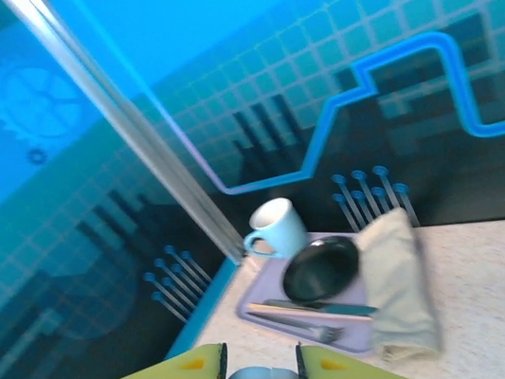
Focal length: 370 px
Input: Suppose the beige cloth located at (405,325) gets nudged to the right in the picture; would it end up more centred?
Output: No.
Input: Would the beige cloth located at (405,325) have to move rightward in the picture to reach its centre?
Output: No.
